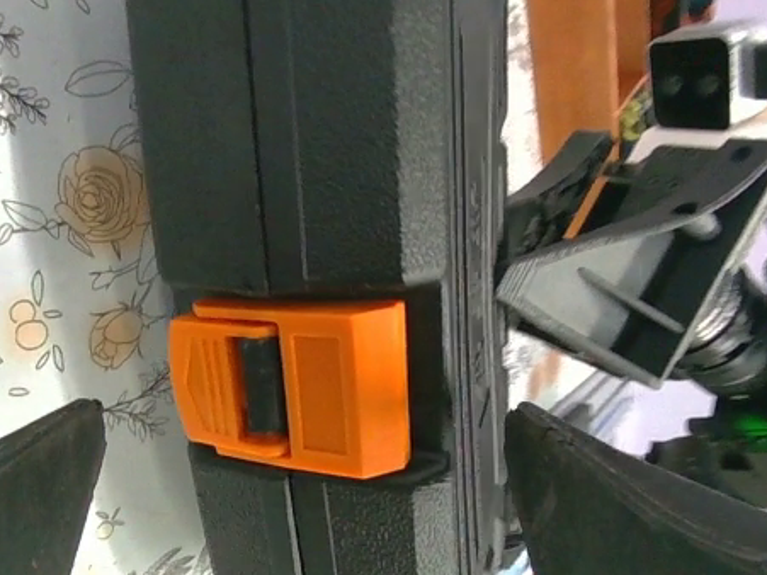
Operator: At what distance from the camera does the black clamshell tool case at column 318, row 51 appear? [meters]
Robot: 0.119 m.
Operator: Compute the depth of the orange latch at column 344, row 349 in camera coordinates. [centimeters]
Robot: 13.0 cm.
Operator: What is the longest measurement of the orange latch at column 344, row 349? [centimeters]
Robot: 5.3 cm.
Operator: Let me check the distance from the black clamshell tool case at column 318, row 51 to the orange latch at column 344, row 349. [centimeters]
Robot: 5.5 cm.
